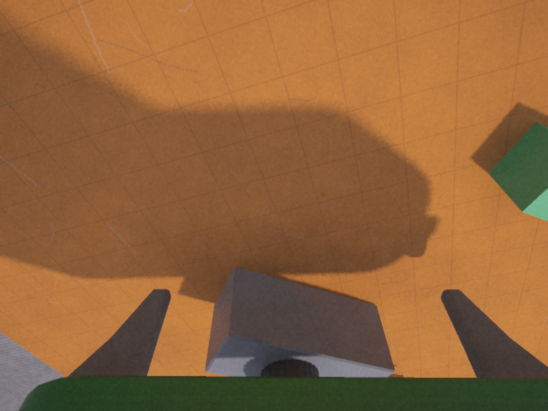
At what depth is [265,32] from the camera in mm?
96

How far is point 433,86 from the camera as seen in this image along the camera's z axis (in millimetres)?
106

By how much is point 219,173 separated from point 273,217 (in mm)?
29

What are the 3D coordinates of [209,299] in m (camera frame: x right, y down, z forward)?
(-0.032, 0.046, 0.170)

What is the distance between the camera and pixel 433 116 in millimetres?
112

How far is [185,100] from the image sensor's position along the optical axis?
4.23 inches

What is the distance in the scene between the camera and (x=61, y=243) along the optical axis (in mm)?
145

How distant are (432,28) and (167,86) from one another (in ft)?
0.253

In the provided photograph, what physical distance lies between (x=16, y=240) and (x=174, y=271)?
0.064 metres

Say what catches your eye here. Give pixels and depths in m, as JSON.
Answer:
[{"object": "box", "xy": [294, 330], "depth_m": 0.142}]

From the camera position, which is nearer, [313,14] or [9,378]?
[313,14]

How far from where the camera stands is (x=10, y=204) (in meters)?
0.132

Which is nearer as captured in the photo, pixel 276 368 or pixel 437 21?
pixel 437 21

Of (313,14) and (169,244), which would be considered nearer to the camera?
(313,14)

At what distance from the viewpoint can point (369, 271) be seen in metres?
0.159

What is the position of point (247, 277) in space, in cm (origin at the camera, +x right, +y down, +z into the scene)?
(-1.2, 3.2, 15.2)

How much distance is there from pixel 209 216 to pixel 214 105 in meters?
0.046

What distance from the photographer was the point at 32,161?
0.120m
